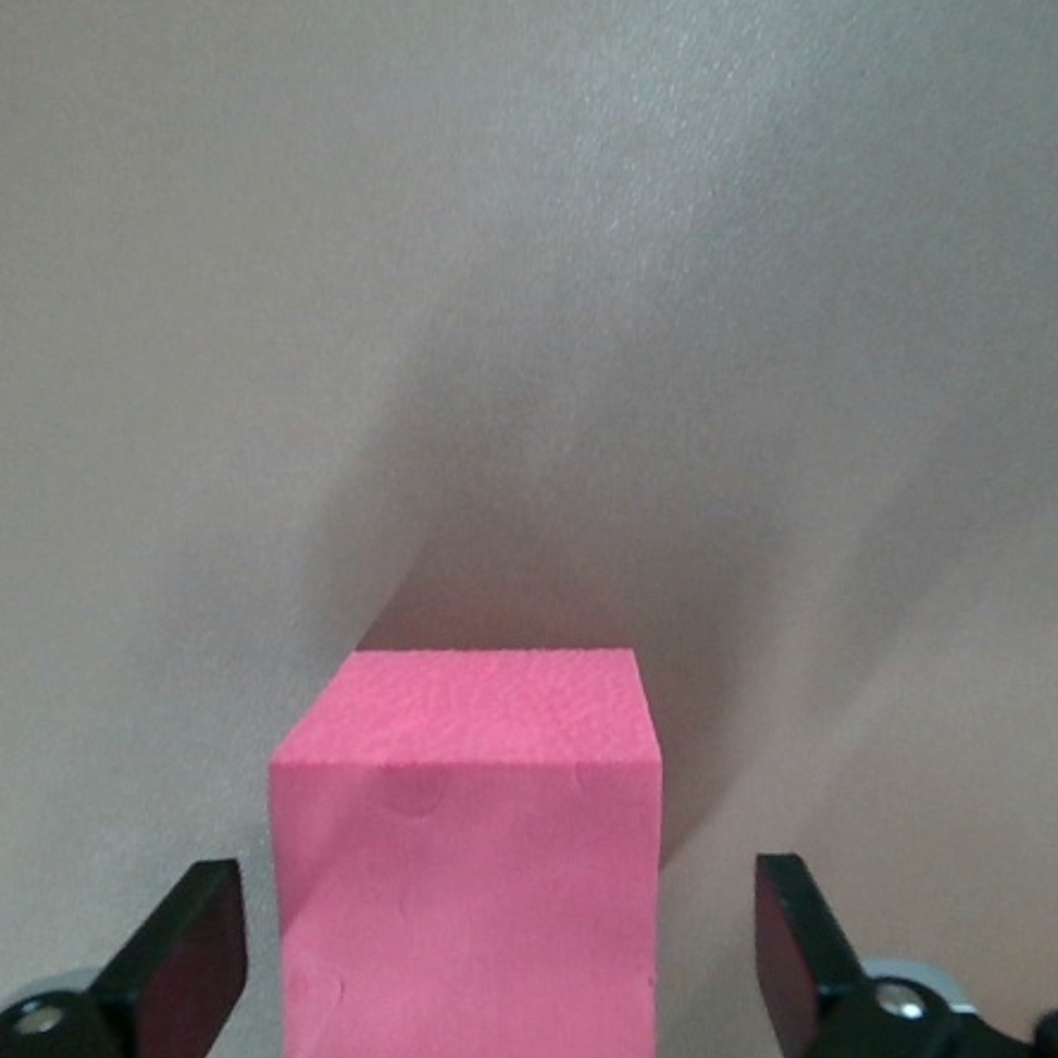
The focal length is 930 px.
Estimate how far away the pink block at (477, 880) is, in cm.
13.7
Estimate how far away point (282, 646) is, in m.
0.19
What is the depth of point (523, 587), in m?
0.19
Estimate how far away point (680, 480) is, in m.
0.19
